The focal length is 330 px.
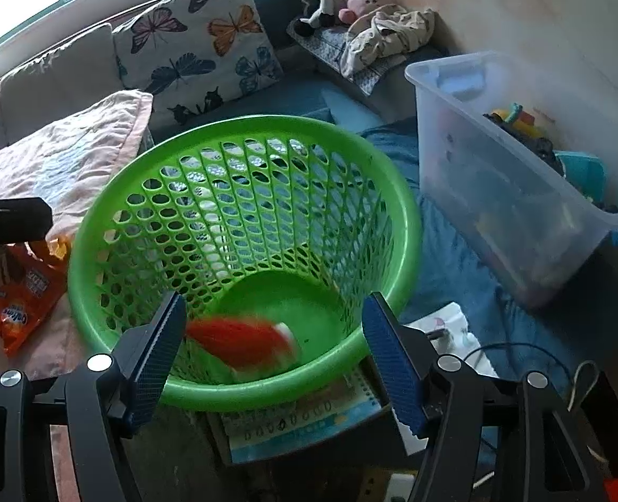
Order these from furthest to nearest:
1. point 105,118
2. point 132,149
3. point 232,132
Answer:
point 105,118, point 132,149, point 232,132

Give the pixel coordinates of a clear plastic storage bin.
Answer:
[532, 210]

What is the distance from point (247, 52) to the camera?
102.2cm

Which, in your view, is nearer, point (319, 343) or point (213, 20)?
point (319, 343)

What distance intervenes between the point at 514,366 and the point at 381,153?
0.381 meters

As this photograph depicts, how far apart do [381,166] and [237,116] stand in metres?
0.882

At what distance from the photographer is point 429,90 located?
17.26 inches

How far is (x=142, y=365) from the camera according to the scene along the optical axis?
76mm

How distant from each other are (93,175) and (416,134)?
742mm

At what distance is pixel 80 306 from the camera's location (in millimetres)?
185

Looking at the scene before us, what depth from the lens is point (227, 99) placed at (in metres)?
1.067

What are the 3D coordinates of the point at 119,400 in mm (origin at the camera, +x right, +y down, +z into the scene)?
(-44, 38, 64)

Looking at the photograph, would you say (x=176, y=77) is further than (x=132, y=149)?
Yes

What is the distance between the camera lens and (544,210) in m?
0.348

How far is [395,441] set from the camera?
1.190 ft

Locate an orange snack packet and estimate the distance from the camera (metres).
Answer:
(13, 295), 0.186 metres

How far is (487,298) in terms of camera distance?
471 millimetres

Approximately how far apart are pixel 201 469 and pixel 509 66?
89.4 centimetres

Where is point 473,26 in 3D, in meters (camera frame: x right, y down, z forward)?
(0.435, -0.536, 0.601)
